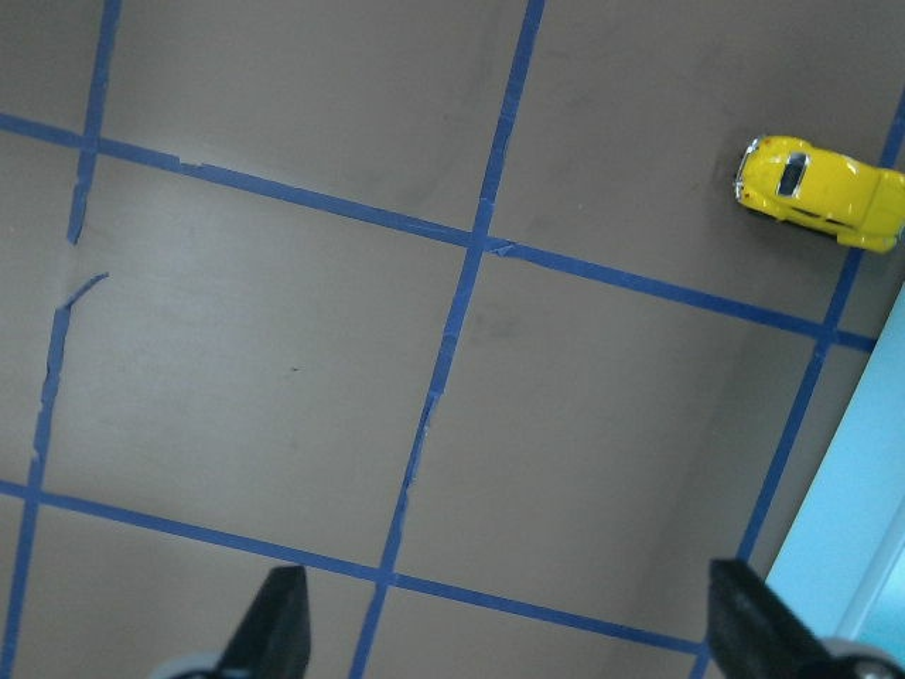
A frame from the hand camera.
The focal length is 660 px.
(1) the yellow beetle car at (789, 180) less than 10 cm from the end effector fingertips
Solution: No.
